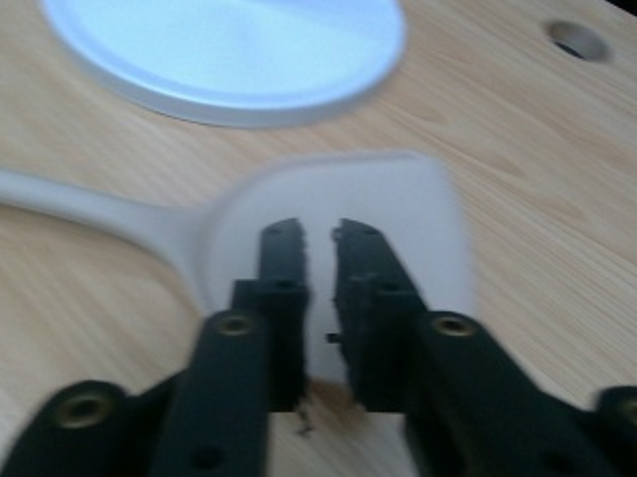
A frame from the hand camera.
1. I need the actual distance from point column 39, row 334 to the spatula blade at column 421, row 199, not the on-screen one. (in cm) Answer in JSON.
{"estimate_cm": 14.6}
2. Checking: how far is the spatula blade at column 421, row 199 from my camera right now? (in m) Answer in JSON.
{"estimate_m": 0.175}
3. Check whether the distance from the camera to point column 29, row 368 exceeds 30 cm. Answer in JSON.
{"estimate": false}
